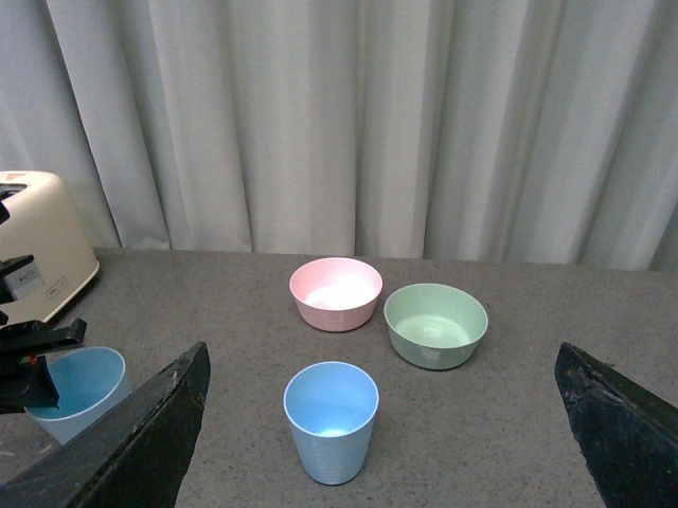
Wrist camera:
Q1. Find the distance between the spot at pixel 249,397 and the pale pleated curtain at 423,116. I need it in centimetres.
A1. Best guess: 41.9 cm.

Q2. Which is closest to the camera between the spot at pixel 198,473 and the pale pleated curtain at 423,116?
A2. The spot at pixel 198,473, I think.

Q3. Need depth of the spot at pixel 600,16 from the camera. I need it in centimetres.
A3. The camera is 52.5 cm from the spot at pixel 600,16.

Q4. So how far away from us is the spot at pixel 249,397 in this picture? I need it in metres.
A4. The depth is 0.444 m.

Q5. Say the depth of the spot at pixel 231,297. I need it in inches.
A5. Looks like 23.5 in.

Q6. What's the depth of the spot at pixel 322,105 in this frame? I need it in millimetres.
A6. The depth is 566 mm.

